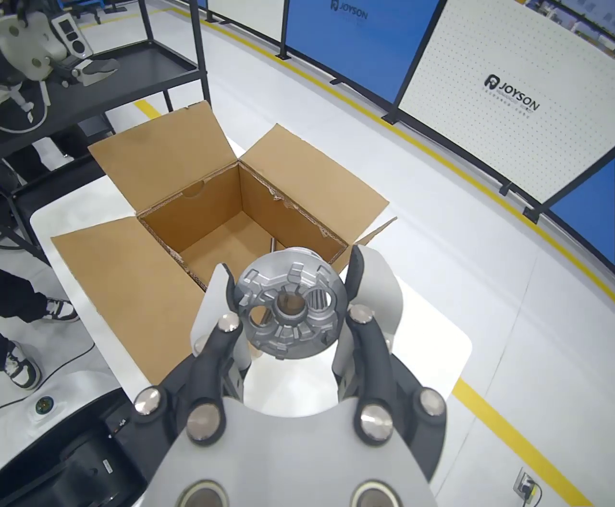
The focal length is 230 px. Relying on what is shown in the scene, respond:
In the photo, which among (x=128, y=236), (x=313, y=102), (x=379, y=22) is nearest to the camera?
(x=128, y=236)

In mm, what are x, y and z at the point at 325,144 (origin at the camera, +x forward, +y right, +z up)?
(1794, 194, 857)

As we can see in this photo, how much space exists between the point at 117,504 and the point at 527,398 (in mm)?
1725

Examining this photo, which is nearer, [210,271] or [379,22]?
[210,271]

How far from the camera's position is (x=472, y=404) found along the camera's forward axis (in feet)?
3.441

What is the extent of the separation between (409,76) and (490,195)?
3.765 feet

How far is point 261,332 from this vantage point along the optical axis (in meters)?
0.110

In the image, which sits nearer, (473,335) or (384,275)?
(384,275)

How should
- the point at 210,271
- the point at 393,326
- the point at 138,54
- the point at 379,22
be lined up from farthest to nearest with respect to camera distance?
the point at 379,22 → the point at 138,54 → the point at 210,271 → the point at 393,326

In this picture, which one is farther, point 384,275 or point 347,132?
point 347,132

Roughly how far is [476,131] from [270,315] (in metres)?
2.250

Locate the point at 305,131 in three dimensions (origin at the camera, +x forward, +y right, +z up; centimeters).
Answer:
(183.1, 3.7, 97.7)

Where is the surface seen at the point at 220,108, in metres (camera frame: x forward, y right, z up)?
(1.826, -0.648, 1.176)

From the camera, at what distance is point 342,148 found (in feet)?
5.897

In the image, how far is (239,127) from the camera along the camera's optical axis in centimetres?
173.8

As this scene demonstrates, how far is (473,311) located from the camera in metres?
1.284

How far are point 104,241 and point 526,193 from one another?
8.323ft

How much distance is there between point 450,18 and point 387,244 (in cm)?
152.0

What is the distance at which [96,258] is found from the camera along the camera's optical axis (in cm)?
30.1

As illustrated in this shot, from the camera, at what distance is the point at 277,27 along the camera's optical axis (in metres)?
2.195

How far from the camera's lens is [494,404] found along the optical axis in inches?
41.78

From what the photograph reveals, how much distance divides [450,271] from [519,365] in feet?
1.933

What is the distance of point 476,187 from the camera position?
71.67 inches
